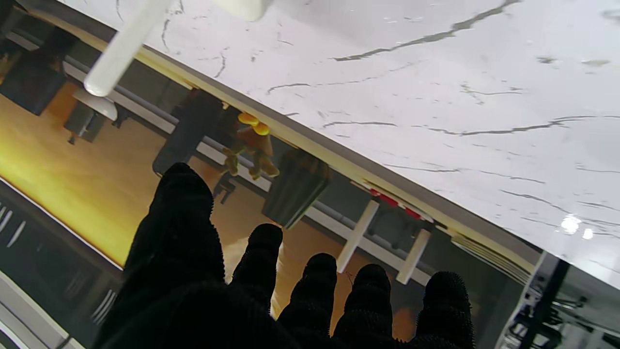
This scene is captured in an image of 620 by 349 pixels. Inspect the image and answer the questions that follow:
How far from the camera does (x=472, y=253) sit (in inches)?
22.96

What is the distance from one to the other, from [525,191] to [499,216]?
3.27 inches

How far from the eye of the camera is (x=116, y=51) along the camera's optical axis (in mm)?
119

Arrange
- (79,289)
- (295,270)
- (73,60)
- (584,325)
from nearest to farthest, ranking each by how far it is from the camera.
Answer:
(295,270) → (79,289) → (73,60) → (584,325)

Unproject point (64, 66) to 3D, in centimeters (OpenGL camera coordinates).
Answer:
(-69.0, 34.1, -76.2)

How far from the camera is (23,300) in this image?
70.9cm

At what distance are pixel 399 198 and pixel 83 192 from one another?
83.2 centimetres

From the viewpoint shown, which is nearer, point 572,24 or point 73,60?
point 572,24

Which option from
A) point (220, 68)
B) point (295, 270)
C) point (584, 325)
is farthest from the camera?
point (584, 325)

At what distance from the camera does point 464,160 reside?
23.4cm

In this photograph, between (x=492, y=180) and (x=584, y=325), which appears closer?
(x=492, y=180)

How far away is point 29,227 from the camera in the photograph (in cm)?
72.7

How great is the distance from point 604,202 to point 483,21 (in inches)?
6.52

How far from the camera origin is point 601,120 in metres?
0.130

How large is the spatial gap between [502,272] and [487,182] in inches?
18.25

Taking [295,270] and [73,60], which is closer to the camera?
[295,270]

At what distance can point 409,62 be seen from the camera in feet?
0.551

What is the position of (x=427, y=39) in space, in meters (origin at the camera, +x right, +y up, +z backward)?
(0.071, 0.079, -0.146)

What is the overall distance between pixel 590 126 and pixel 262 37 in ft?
0.781

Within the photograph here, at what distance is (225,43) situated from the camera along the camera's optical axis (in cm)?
29.4

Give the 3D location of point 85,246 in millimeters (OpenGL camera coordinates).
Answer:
(-577, -173, -707)

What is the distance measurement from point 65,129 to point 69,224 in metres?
0.268

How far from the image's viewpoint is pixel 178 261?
0.064 m
